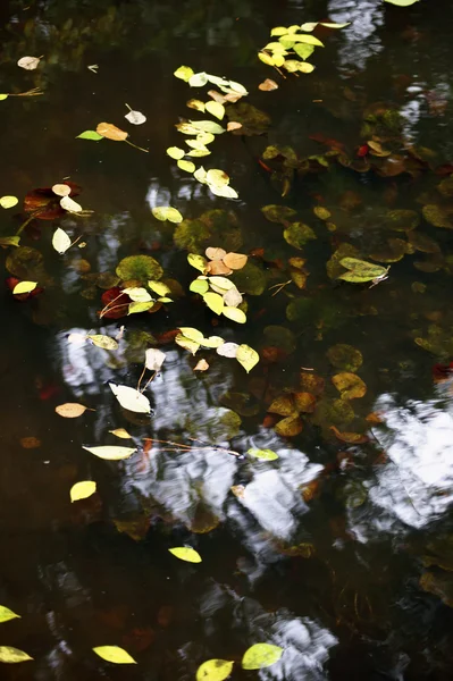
Prompt: For this image, is the camera closer to the green leaf at (x=110, y=452) or not, when compared with pixel (x=417, y=77)? Answer yes or no.
Response: Yes

Prompt: Please tell me the depth of the yellow leaf at (x=114, y=655) as seen from the camera.
Response: 1.50 m

Prompt: Would pixel (x=241, y=307) be more than 3.6 m from the camera in this shot? Answer yes or no.
Response: No

Prompt: Camera-to-pixel (x=371, y=324) range?
Response: 1.91 m

